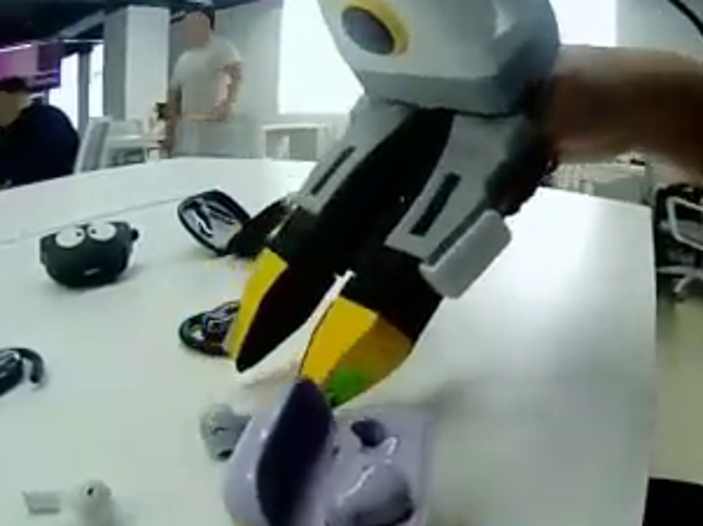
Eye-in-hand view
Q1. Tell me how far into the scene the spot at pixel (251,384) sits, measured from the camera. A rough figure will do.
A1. 0.20 m.

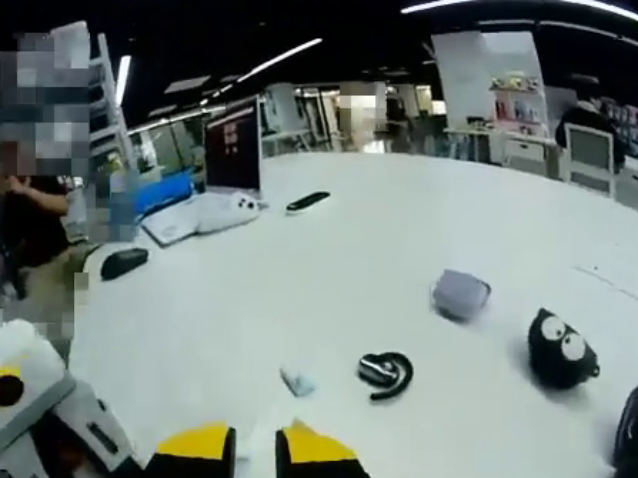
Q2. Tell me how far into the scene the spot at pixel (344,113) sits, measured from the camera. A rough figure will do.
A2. 5.35 m.

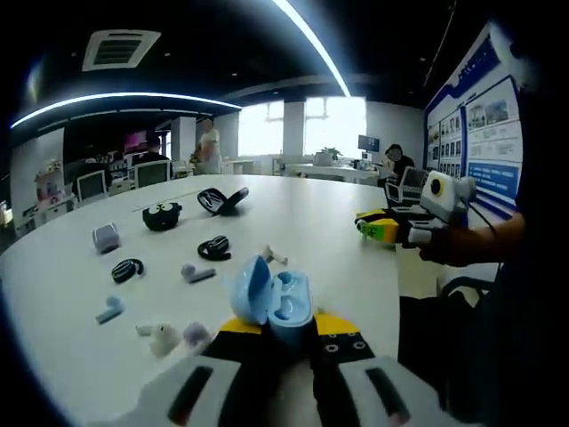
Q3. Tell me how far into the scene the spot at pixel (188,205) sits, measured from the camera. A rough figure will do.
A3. 0.41 m.

